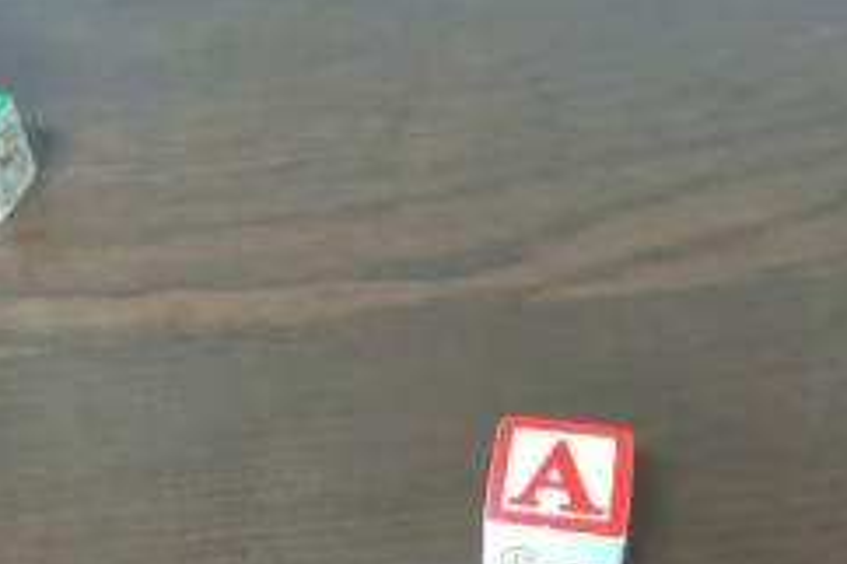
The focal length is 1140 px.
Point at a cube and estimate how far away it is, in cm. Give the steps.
Position in the image: (558, 481)
Endpoints: (488, 505), (627, 523)
Apparent span = sqrt((627 - 488)^2 + (523 - 505)^2) = 140 px
Actual span ≈ 2.9 cm
Distance = focal length * actual span / apparent span = 1140 * 2.9 / 140 = 23.6 cm
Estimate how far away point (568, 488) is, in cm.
24.1
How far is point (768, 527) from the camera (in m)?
0.27
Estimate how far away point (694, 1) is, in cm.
41.5
